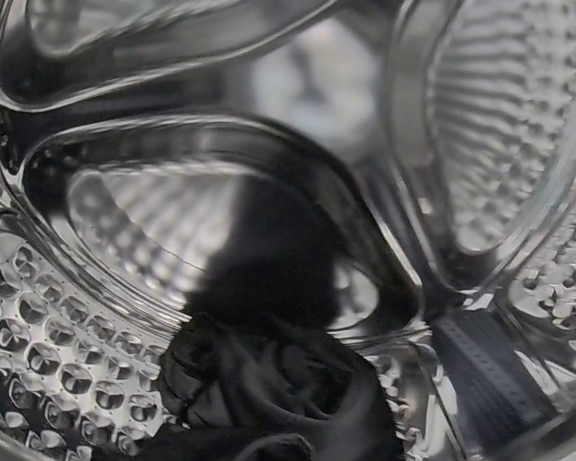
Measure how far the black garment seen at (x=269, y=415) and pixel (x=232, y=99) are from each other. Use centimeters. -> Roughly 20.1 centimetres in a straight line.
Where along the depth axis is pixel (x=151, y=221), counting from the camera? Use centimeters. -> I'd say 28.9 centimetres.
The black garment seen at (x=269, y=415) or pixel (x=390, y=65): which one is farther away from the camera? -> Pixel (x=390, y=65) is the farther one.
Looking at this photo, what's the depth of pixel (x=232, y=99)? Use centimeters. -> I'd estimate 24.4 centimetres.
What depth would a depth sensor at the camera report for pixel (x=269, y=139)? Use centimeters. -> Somewhere near 25.8 centimetres.
